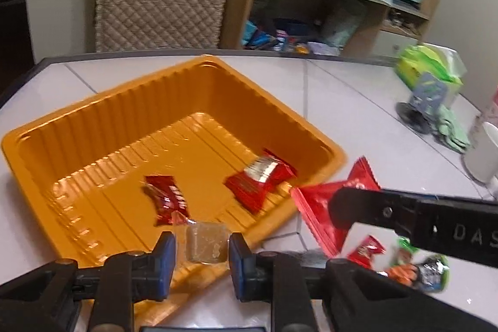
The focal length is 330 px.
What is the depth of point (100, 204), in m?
0.307
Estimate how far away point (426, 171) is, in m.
0.428
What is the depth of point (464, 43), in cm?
95.1
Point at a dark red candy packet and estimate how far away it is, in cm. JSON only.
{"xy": [251, 184], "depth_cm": 32.4}
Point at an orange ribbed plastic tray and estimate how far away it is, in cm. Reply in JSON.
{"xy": [195, 121], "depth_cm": 40.7}
